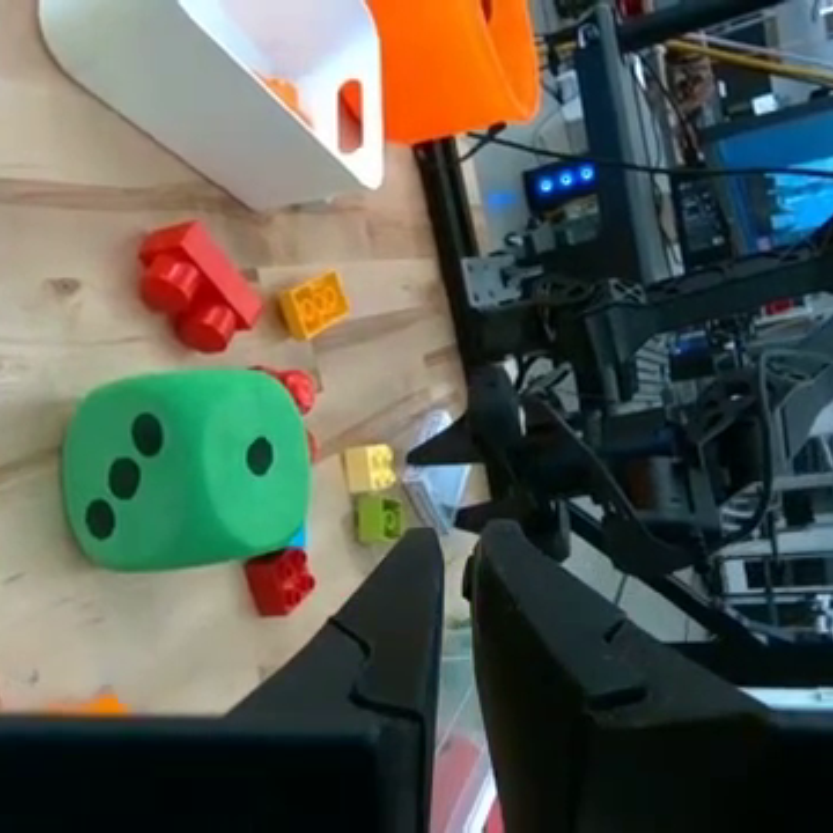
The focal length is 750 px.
Figure out the length of the red block at (195, 288). Reply in plain English. The longest measurement of the red block at (195, 288) is around 64 mm.
Can you see whether the green die at (183, 443) or the red block at (195, 288) is farther from the camera? Reply in plain English. Between the green die at (183, 443) and the red block at (195, 288), the greater distance from the camera belongs to the red block.
Would the green die at (183, 443) go between two walls 200 mm apart? Answer yes or no. Yes
Could a parallel gripper set to 59 mm close around the red block at (195, 288)? Answer yes or no. Yes
